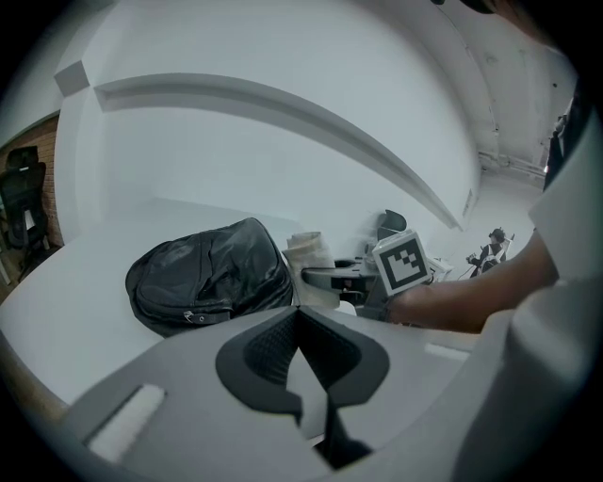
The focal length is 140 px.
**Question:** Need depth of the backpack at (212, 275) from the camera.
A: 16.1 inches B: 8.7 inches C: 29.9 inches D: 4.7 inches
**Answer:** B

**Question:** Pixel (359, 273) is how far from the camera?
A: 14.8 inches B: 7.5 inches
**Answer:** B

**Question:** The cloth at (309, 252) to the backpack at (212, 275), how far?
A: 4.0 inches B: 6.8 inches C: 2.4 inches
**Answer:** B

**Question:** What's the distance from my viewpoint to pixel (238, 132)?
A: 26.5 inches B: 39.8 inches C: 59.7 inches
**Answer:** A

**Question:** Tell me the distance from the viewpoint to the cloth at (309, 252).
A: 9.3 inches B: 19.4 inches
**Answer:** A

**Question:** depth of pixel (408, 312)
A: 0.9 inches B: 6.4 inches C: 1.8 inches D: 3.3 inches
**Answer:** B

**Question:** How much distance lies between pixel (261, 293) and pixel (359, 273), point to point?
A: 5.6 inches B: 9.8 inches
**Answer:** A

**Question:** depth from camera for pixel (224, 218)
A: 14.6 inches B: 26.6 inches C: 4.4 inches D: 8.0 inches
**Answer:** B

